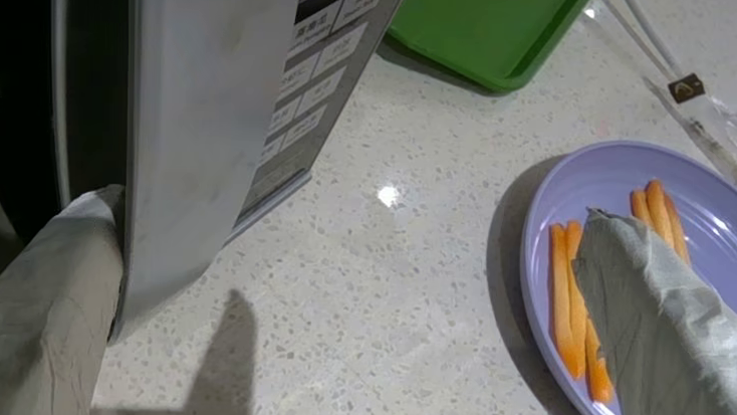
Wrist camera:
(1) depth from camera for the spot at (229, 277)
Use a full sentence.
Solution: In this image, the depth of the spot at (229, 277) is roughly 10.6in.
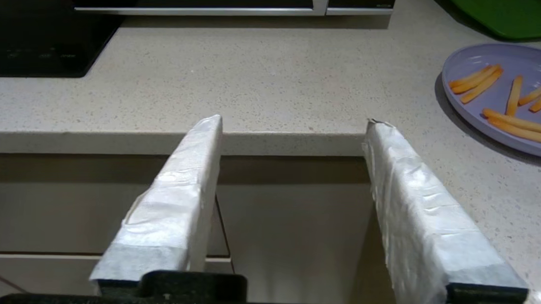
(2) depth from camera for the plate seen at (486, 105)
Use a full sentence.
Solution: In this image, the depth of the plate seen at (486, 105) is roughly 13.8in.
